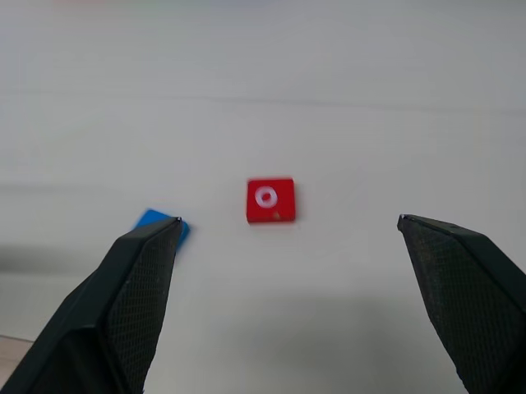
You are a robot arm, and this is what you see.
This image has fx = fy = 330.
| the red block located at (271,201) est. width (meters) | 0.030 |
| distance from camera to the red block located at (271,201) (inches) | 8.2 |
